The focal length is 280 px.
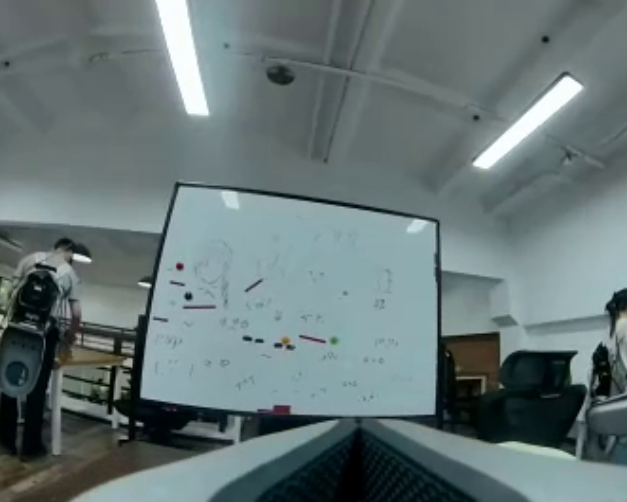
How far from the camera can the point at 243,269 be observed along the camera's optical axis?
1.097 m

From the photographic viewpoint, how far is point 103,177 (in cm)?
310.0

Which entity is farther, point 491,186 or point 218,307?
point 491,186

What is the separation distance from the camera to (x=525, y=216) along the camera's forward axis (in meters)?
3.323

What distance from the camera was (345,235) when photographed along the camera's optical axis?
1186 millimetres

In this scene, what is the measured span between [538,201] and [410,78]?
7.882ft

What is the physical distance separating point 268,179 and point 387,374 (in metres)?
2.811

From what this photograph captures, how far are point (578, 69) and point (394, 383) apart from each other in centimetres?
296.7

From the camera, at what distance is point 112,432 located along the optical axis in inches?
85.36

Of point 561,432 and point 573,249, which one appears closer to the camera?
point 561,432

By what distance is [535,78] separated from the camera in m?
1.952

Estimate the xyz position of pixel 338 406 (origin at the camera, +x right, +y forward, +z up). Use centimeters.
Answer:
(8.2, 96.3, -57.7)

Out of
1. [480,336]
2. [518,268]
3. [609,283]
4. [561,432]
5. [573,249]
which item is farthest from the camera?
[480,336]

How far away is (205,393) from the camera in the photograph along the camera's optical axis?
0.936 metres

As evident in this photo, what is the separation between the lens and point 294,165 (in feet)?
11.379

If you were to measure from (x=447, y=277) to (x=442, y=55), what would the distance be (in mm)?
2700

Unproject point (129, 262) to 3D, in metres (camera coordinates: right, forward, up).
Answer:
(-3.220, 4.662, -0.139)

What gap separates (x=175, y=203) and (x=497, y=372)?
447.6cm

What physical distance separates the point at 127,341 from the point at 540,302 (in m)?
4.989

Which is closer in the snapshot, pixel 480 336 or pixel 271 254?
pixel 271 254

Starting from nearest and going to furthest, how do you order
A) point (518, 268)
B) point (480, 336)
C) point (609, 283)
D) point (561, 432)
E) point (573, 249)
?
1. point (561, 432)
2. point (609, 283)
3. point (573, 249)
4. point (518, 268)
5. point (480, 336)

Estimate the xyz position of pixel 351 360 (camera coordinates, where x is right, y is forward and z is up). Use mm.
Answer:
(140, 1025, -418)

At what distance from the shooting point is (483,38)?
1.830 m
